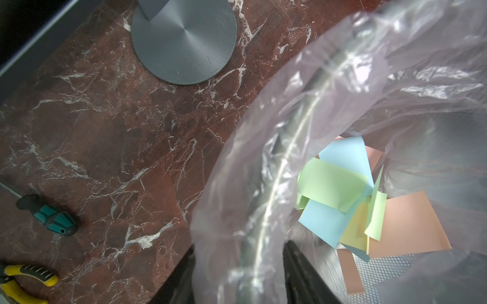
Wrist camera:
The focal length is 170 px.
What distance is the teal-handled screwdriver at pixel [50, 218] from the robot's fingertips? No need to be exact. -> Approximately 37cm
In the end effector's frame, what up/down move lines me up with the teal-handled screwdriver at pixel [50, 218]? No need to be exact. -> Down 13cm
